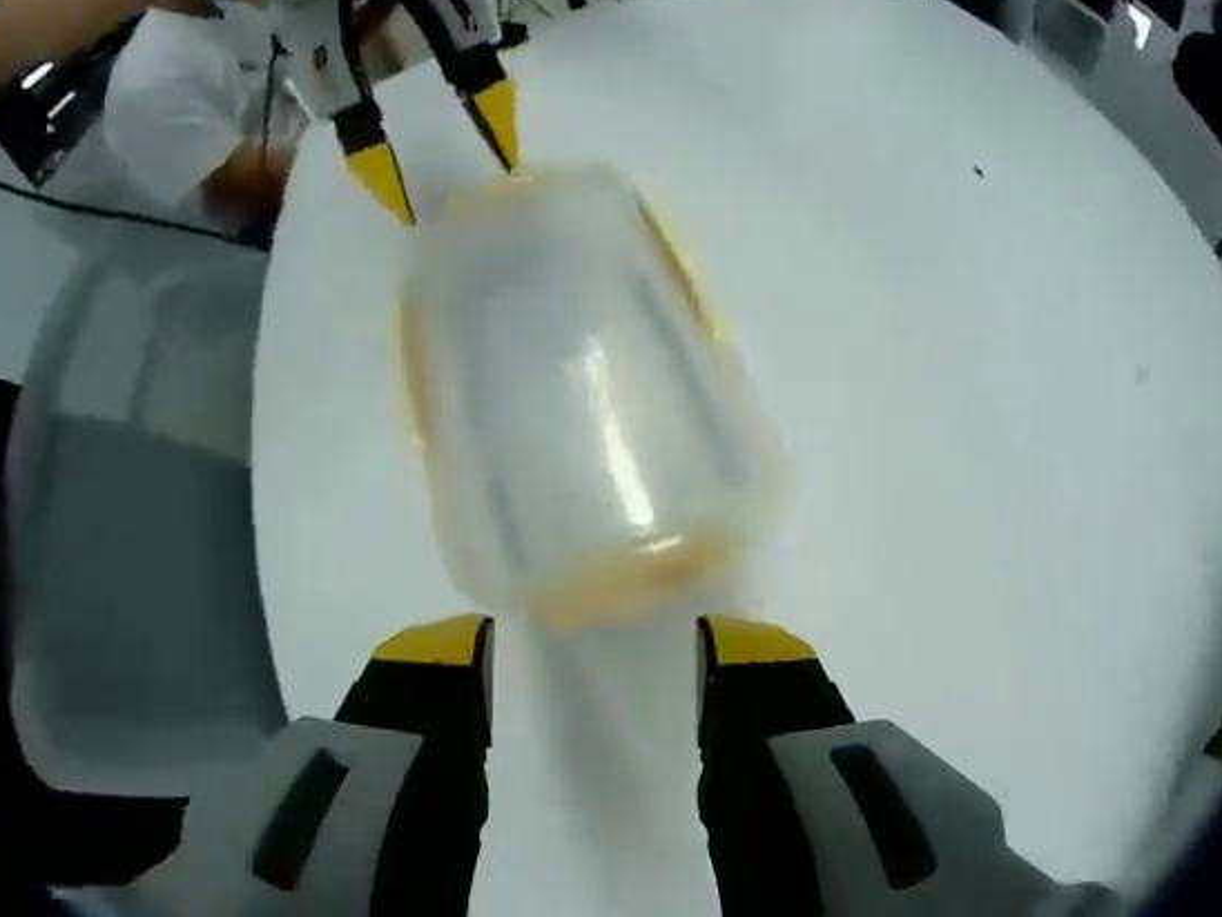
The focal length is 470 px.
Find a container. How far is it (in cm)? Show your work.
Position in the image: (583, 393)
Opposite edges: (418, 435), (740, 362)
Size in pixels = sqrt((740 - 418)^2 + (435 - 362)^2) = 330 px
Real size ≈ 17.3 cm
Depth = focal length * real size / size in pixels = 470 * 17.3 / 330 = 24.6 cm
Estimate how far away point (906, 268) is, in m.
0.234
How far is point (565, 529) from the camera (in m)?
0.209
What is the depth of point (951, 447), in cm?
18.7
